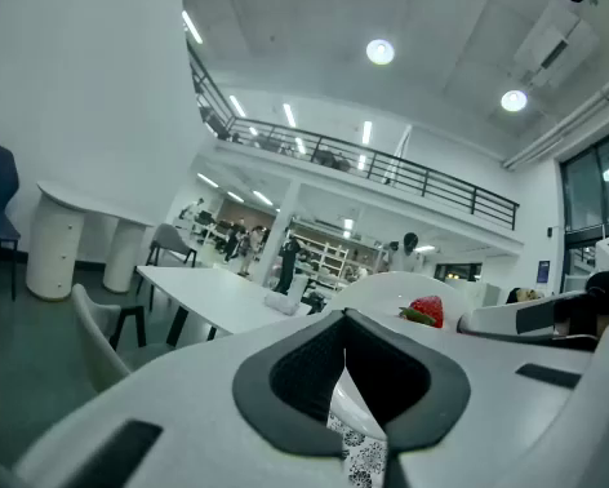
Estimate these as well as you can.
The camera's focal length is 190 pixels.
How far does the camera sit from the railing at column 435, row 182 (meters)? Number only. 3.65
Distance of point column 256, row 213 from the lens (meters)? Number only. 6.71
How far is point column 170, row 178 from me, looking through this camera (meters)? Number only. 2.24
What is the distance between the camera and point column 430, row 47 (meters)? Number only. 2.36
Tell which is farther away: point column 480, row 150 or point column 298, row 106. point column 298, row 106
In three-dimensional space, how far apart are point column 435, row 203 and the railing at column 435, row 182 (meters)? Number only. 0.72
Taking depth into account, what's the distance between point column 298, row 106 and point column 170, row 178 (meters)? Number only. 5.42
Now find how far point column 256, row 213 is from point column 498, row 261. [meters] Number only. 7.50
